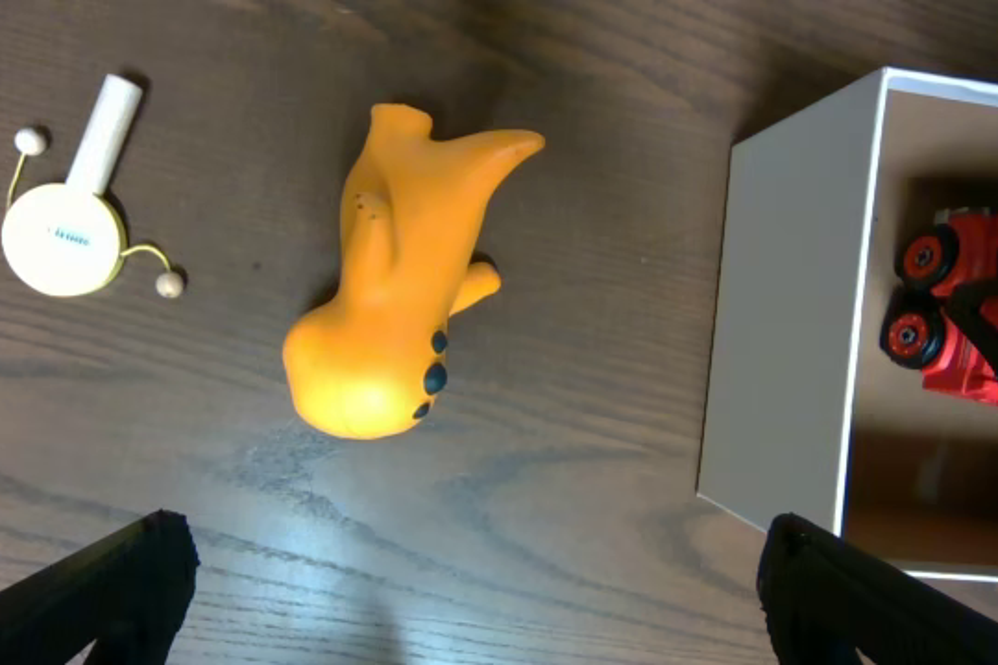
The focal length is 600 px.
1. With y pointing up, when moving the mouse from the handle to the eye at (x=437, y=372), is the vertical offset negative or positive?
Negative
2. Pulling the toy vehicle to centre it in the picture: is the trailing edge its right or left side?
Right
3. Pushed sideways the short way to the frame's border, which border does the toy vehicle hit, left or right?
Right
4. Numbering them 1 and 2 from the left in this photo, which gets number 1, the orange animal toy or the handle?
The handle
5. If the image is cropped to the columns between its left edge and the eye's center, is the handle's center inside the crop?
Yes
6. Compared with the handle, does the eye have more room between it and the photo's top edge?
Yes
